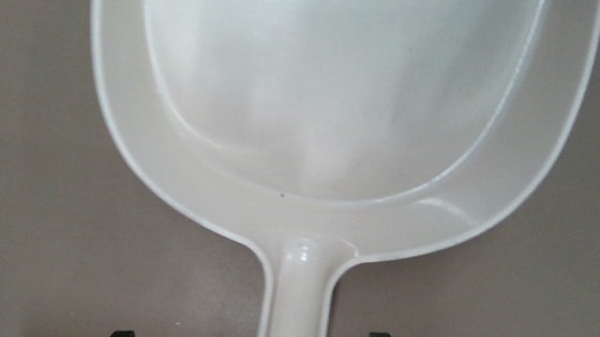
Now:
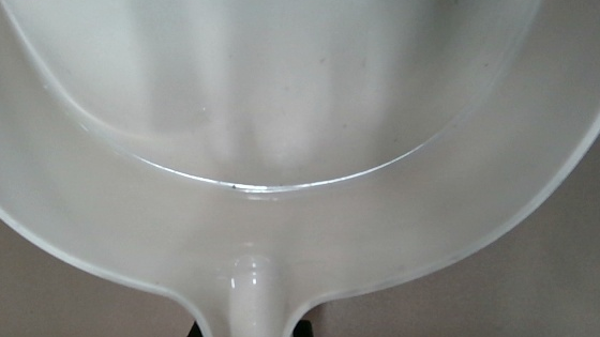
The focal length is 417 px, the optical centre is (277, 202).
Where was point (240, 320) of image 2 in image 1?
[291, 275]
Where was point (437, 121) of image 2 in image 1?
[439, 170]
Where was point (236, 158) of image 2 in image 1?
[290, 174]
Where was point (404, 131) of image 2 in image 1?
[415, 174]
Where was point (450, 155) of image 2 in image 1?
[447, 192]
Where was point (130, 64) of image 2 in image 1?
[229, 92]
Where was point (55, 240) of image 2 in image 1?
[170, 191]
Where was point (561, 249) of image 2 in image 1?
[519, 288]
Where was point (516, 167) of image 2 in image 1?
[494, 196]
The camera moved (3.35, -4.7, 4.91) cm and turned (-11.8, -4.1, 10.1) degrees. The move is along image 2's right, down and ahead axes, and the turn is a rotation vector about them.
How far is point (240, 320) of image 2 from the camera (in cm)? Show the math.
Same point in image 1: (291, 275)
Lens distortion: small
Without the rotation = (291, 275) rotated by (11.8, 4.1, -10.1) degrees = (326, 183)
Shift in y = 183 - 320 = -137 px
Pixels from centre = 183 - 202 = -19 px
Depth = (focal length * move down - pixels from centre * move ahead) / shift = (417 * (-4.7) - (-19) * 4.91) / (-137) = (-1959.9 - (-93.29)) / (-137) = -1866.61 / (-137) = 13.6 cm
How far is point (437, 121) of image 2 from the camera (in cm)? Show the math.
Same point in image 1: (439, 170)
Lens distortion: small
Without the rotation = (439, 170) rotated by (11.8, 4.1, -10.1) degrees = (466, 45)
Shift in y = 45 - 121 = -76 px
Pixels from centre = 45 - 202 = -157 px
Depth = (focal length * move down - pixels from centre * move ahead) / shift = (417 * (-4.7) - (-157) * 4.91) / (-76) = (-1959.9 - (-770.87)) / (-76) = -1189.03 / (-76) = 15.6 cm
